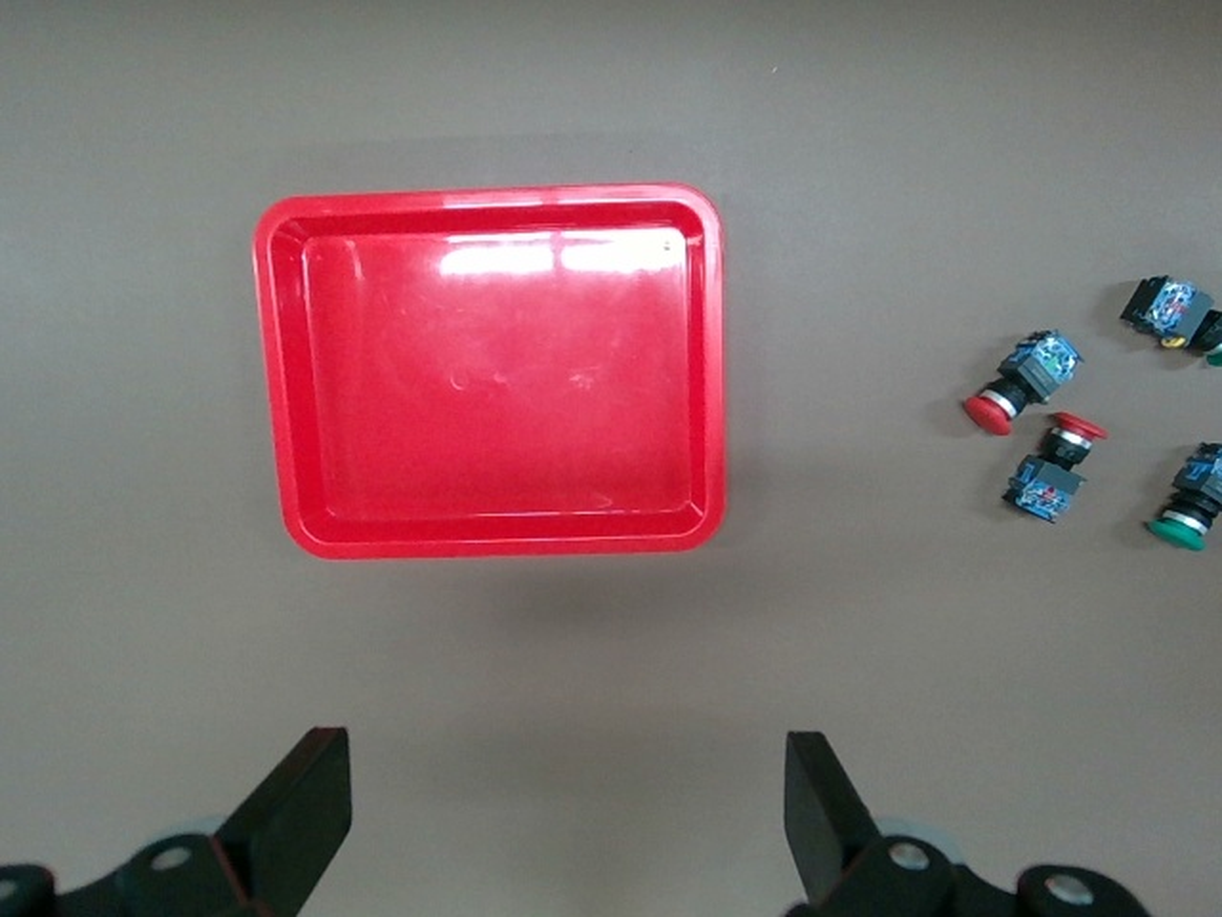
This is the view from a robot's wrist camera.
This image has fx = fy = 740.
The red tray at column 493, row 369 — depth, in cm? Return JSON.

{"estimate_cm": 56.0}

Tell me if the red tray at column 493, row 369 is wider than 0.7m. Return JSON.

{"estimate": false}

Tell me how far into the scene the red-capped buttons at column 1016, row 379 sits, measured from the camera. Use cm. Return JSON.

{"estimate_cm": 53.6}

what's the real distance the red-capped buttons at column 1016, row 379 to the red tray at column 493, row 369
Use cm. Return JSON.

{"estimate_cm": 38.5}

